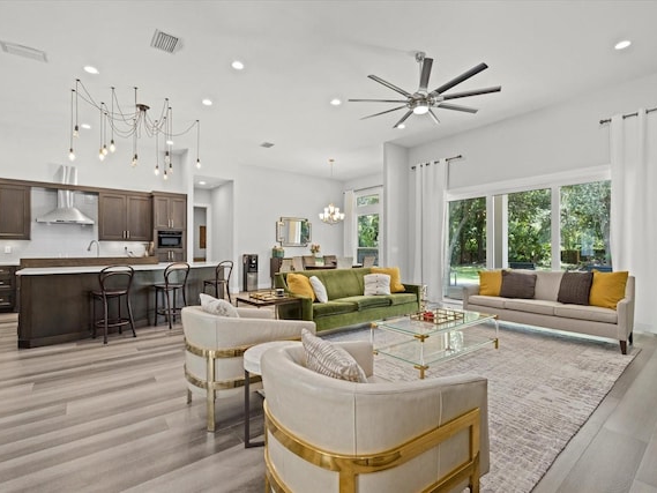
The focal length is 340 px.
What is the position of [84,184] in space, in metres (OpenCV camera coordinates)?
(-5.12, -1.31, 7.28)

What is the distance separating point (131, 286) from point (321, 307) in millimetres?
2899

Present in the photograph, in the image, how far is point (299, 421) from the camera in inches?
48.1

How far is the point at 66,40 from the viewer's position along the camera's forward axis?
3.86 m

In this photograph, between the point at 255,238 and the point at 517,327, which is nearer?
the point at 517,327

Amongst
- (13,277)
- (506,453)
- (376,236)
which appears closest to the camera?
(506,453)

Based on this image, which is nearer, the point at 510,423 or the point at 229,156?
the point at 510,423

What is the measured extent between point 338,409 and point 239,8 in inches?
146

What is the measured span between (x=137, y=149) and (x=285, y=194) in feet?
12.7

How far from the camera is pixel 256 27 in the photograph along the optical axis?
11.8 ft

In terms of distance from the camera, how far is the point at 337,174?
10527 mm

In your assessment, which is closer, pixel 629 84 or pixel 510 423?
pixel 510 423

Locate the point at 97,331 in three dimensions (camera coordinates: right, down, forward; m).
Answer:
(-3.18, 1.18, 4.77)

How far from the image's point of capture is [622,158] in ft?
15.5

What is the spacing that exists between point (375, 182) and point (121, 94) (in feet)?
22.7

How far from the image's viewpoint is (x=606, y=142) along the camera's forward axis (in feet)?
16.2

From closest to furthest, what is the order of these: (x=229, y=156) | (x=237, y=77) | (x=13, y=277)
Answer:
(x=237, y=77) < (x=13, y=277) < (x=229, y=156)

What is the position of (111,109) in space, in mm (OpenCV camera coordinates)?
(-3607, -2290, 5743)

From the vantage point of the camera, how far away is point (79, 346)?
4263mm

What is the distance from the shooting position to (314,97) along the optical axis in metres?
5.23

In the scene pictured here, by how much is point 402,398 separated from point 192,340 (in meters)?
1.82

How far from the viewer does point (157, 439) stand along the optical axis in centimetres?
220

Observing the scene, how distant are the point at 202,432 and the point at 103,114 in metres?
6.01
